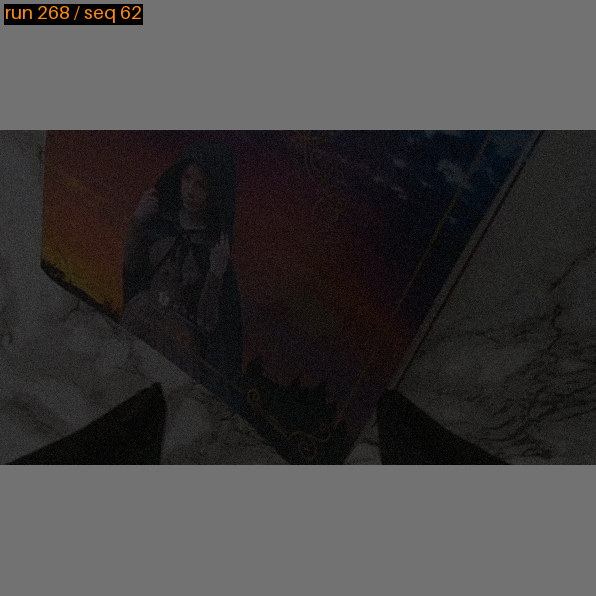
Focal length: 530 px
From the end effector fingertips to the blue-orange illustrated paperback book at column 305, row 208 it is 5 cm.
